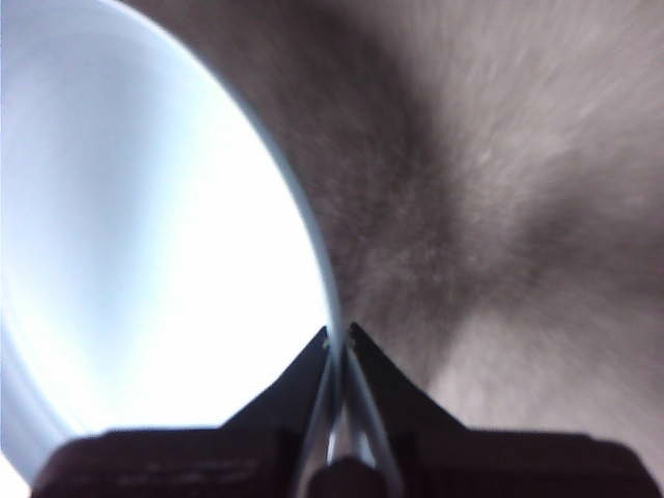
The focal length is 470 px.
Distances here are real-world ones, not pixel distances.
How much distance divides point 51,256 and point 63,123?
0.057 meters

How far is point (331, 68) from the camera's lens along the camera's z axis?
0.511ft

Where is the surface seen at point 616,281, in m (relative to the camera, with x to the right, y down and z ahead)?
(0.071, 0.009, 0.120)

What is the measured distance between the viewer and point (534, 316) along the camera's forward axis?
0.132m

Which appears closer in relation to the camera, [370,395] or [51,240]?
[370,395]

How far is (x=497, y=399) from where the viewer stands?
14.0cm

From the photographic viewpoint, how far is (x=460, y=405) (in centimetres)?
14.6

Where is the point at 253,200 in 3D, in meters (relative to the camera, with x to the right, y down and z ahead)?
(-0.027, -0.015, 0.145)

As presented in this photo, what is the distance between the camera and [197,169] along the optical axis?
0.493 feet

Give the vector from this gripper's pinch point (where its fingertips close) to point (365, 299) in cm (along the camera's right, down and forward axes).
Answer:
(0.9, -0.8, 2.5)

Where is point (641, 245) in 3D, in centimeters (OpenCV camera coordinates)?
(7.5, -0.1, 11.7)

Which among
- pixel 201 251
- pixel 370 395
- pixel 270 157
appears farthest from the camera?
pixel 201 251

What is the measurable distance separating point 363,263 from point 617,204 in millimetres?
75

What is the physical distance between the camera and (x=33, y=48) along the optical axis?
153 millimetres

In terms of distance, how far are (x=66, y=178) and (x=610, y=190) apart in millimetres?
180

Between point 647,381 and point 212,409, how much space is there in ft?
0.451

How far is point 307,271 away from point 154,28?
0.271ft

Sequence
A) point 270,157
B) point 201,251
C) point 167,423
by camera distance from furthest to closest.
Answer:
point 167,423, point 201,251, point 270,157

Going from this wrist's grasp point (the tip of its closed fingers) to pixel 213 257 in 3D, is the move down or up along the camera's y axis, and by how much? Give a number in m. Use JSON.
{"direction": "up", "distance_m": 0.022}

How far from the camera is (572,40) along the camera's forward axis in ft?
0.389

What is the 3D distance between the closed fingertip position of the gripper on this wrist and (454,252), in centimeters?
4.3

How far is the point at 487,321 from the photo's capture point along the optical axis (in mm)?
139

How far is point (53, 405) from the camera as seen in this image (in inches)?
8.05

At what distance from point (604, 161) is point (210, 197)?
114mm

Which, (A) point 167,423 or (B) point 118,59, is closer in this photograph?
(B) point 118,59

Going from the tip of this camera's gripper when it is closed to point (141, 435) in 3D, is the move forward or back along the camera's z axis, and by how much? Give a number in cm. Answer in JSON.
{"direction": "back", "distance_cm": 7.7}

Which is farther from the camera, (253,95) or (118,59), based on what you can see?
(253,95)
